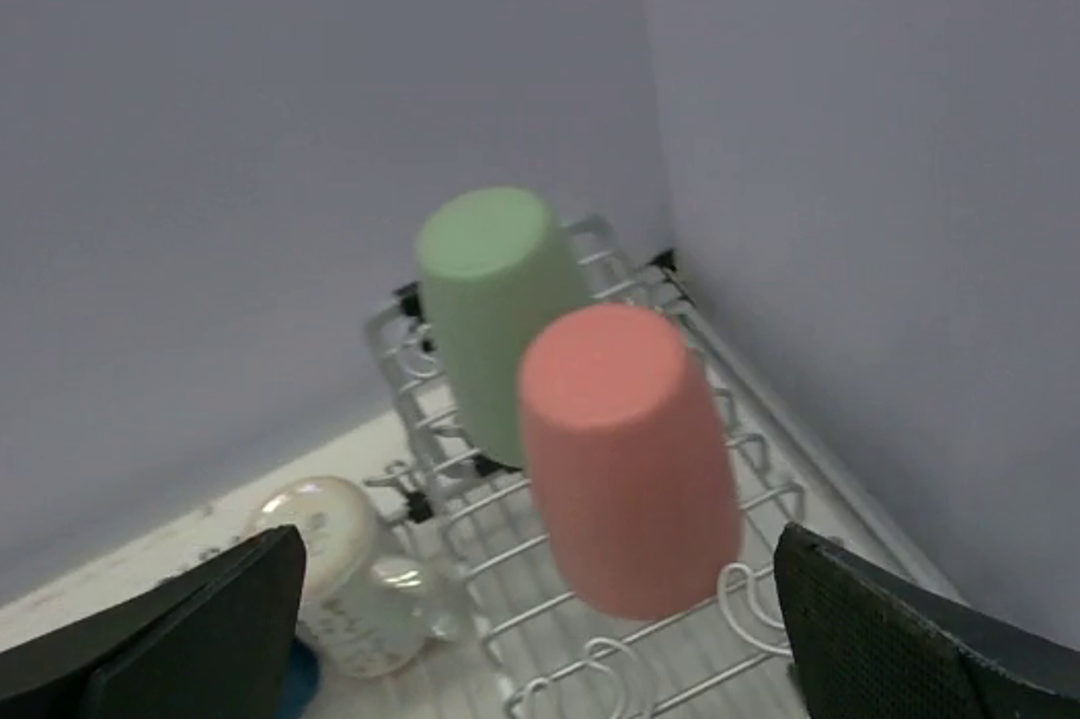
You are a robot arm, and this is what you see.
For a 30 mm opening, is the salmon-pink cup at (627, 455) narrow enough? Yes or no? No
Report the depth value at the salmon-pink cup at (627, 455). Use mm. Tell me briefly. 242 mm.
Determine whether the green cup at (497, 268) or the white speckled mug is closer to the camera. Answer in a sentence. Pretty sure it's the green cup.
